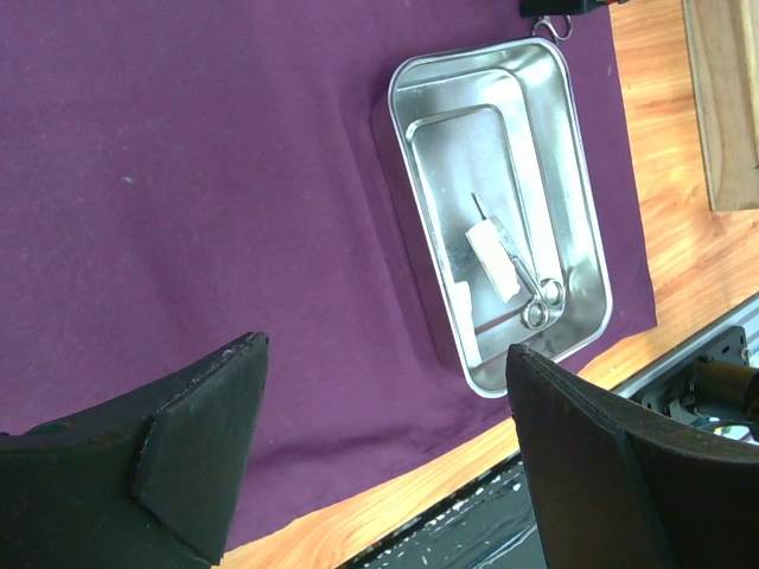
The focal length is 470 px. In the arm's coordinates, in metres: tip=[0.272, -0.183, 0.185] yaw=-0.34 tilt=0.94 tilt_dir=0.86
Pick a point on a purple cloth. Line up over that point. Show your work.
Purple cloth: pixel (202, 178)
Going straight down, the gripper lands at: (272, 309)
Gap right in the image: about -0.044 m
Gap up in the image: about 0.080 m
Image right, in the arm's axes = (cos(yaw), sin(yaw)) = (cos(-0.34), sin(-0.34)) = (0.943, -0.333)
Image up, in the arm's axes = (-sin(yaw), cos(yaw)) = (0.333, 0.943)
Move = gap right * image right + gap up * image up = -0.044 * (0.943, -0.333) + 0.080 * (0.333, 0.943) = (-0.015, 0.090) m
Target = tip + move = (0.272, -0.183) + (-0.015, 0.090) = (0.257, -0.093) m
Length of the move = sqrt((-0.015)^2 + 0.090^2) = 0.091 m
Lined up already (within 0.02 m)? 0.091 >= 0.02, so no
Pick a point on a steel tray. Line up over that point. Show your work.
Steel tray: pixel (469, 154)
Going straight down, the gripper lands at: (272, 309)
Gap right in the image: about 0.151 m
Gap up in the image: about 0.121 m
Image right, in the arm's axes = (cos(yaw), sin(yaw)) = (cos(-0.34), sin(-0.34)) = (0.943, -0.333)
Image up, in the arm's axes = (-sin(yaw), cos(yaw)) = (0.333, 0.943)
Move = gap right * image right + gap up * image up = 0.151 * (0.943, -0.333) + 0.121 * (0.333, 0.943) = (0.183, 0.064) m
Target = tip + move = (0.272, -0.183) + (0.183, 0.064) = (0.455, -0.119) m
Length of the move = sqrt(0.183^2 + 0.064^2) = 0.194 m
Lined up already (within 0.02 m)? 0.194 >= 0.02, so no
